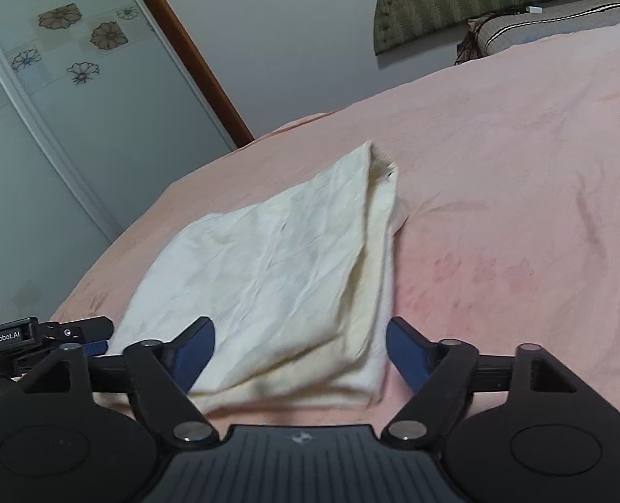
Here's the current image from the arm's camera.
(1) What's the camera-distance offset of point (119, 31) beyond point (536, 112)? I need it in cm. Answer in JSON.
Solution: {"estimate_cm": 83.8}
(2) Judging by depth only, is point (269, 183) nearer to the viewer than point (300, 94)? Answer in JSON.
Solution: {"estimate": true}
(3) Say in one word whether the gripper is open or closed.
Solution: Open
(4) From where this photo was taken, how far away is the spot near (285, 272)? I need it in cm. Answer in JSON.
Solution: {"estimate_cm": 25.8}
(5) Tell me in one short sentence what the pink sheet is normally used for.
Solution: It is used to cover a bed or mattress.
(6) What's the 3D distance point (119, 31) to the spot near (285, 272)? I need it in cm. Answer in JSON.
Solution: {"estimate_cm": 149.9}
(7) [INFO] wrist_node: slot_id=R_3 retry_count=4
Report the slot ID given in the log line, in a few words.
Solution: R_3
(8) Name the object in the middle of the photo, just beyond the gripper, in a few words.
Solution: A folded white cloth
